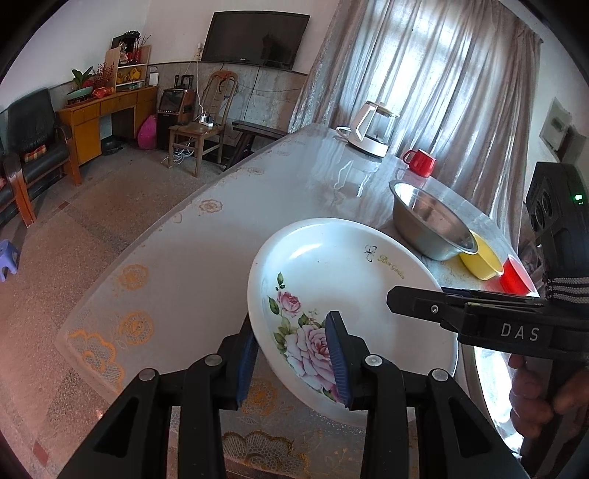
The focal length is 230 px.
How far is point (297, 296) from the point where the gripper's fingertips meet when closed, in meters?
0.016

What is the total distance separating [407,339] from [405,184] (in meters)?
0.273

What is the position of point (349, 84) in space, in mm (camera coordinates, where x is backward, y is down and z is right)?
(-1399, -1394, 457)

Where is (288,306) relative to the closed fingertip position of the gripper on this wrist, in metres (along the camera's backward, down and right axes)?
(-0.005, -0.005, -0.002)

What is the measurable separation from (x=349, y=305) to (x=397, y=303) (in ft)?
0.111

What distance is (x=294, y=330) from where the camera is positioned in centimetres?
12.7

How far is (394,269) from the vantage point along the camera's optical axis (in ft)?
0.578

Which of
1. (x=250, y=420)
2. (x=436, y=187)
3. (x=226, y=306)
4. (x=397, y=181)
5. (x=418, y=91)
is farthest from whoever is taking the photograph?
(x=418, y=91)

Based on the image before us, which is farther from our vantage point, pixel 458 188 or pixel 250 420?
pixel 458 188

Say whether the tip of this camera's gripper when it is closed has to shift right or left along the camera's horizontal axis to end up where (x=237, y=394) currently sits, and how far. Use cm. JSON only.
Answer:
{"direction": "left", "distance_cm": 1.8}

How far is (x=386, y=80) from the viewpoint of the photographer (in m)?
1.249

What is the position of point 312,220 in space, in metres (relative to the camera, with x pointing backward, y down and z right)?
(-0.164, -0.027, 0.014)

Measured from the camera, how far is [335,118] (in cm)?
164.1

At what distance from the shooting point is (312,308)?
0.143 meters

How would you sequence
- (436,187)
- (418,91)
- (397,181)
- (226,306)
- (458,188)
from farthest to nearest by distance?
(458,188) > (418,91) > (436,187) > (397,181) > (226,306)

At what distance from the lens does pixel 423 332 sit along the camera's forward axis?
0.143 m

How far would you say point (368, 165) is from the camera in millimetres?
529

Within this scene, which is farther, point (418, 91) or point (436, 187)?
point (418, 91)

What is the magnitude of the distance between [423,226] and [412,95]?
178.0 centimetres

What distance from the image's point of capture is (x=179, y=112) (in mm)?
1701

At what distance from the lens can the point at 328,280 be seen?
16.0cm

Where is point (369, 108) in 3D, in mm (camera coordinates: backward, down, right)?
(-516, -423, 219)

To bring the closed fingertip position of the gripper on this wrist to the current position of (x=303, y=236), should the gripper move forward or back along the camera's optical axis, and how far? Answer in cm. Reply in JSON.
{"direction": "forward", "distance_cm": 2.6}

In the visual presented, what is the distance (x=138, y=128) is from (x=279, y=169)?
103.05 inches

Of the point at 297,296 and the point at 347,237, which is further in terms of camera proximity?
the point at 347,237

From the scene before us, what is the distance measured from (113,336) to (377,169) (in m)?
0.613

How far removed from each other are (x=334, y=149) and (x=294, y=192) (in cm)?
32.8
